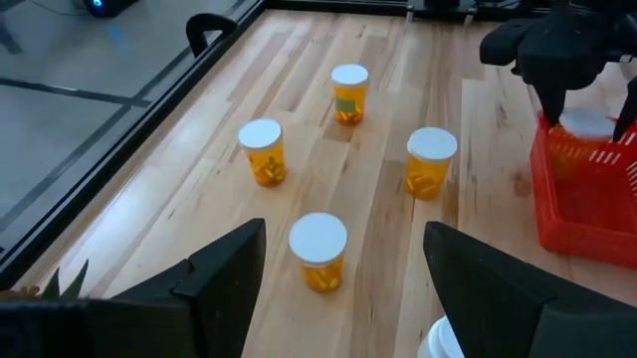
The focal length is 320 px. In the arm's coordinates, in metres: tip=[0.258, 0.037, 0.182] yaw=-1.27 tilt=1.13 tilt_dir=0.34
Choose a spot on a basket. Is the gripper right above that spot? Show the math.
Basket: at (587, 189)
Where the gripper would land: below the picture
Error right in the picture ≈ 0.259 m
Error up in the picture ≈ 0.169 m
Picture right, in the arm's axes = (cos(yaw), sin(yaw)) = (cos(-1.27), sin(-1.27)) = (0.296, -0.955)
Picture up, in the arm's axes = (-sin(yaw), cos(yaw)) = (0.955, 0.296)
Move = error right × picture right + error up × picture up = 0.259 × (0.296, -0.955) + 0.169 × (0.955, 0.296) = (0.238, -0.197) m
New position = tip + move = (0.258, 0.037) + (0.238, -0.197) = (0.496, -0.160) m
Length of the move = √(0.238² + (-0.197)²) = 0.309 m
Lined up (within 0.02 m)? 0.309 ≥ 0.02, so no
